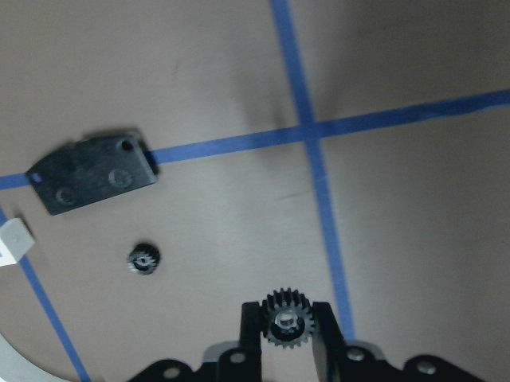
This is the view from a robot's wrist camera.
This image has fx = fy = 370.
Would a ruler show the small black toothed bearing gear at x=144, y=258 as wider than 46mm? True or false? false
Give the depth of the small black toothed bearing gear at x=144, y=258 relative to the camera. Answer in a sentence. From the lens, the small black toothed bearing gear at x=144, y=258 is about 267mm away.
